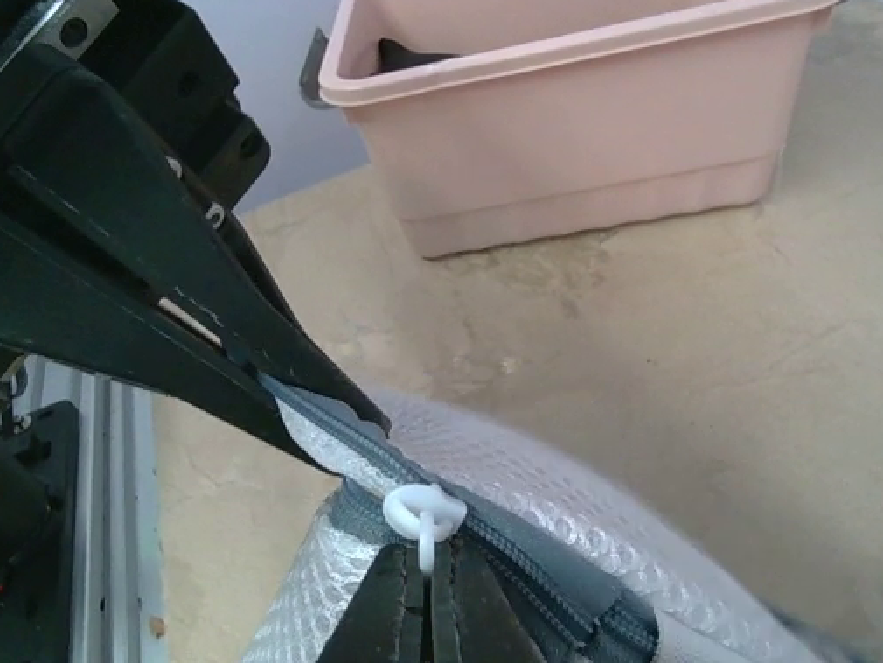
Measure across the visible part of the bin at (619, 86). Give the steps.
Real span ~ 25.5 cm
Edge pixels: (348, 118), (808, 40)
Apparent span = sqrt((808 - 348)**2 + (118 - 40)**2) = 467 px
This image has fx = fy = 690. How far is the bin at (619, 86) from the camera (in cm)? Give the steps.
Depth = focal length * real span / apparent span = 690 * 25.5 / 467 = 37.7 cm
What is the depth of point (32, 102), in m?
0.113
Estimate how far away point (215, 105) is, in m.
0.164
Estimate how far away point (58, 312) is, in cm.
11.3
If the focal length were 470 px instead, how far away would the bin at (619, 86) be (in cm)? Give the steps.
Depth = focal length * real span / apparent span = 470 * 25.5 / 467 = 25.7 cm
